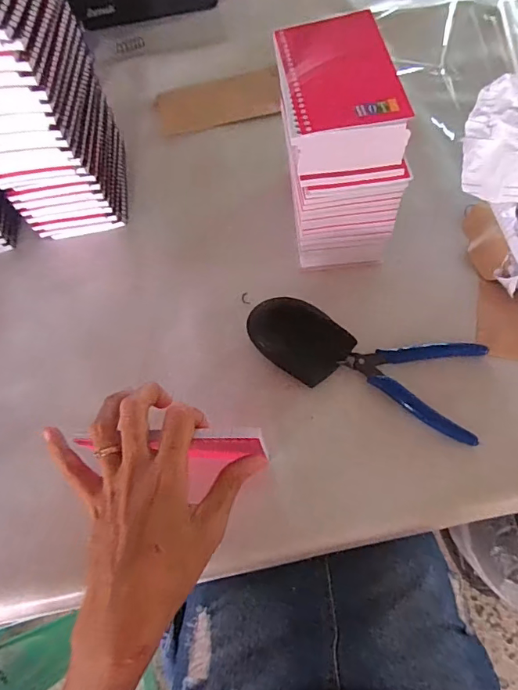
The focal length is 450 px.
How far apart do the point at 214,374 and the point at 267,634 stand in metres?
0.273

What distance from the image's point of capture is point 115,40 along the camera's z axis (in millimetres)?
615

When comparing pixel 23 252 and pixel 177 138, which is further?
pixel 177 138

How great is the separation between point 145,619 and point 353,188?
0.326 metres

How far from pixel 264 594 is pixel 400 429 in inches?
9.88

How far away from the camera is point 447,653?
1.408ft

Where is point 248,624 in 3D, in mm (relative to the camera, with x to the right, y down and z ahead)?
(-11, 287, 465)

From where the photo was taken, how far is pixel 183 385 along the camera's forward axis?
0.401 m

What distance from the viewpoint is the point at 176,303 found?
44.4 cm

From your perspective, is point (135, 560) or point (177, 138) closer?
point (135, 560)

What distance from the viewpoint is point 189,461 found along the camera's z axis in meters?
0.299

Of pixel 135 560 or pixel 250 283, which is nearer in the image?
pixel 135 560

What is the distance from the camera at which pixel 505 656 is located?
0.933 m

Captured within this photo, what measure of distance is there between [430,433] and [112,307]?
0.316 meters

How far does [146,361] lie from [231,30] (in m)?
0.515

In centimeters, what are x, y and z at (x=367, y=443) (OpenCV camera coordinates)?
(8.7, 7.9, 36.3)

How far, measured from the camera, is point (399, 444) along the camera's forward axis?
36.2 cm

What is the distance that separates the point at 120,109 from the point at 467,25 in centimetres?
45.4

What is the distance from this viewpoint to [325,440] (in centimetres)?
36.8

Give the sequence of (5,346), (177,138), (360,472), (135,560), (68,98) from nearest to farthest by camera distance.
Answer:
(135,560) < (360,472) < (68,98) < (5,346) < (177,138)

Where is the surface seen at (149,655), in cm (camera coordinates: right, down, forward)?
(-6.1, 17.4, 25.3)

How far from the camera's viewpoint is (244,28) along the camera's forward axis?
2.103 ft

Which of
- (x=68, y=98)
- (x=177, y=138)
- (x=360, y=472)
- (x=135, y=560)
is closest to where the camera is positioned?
(x=135, y=560)
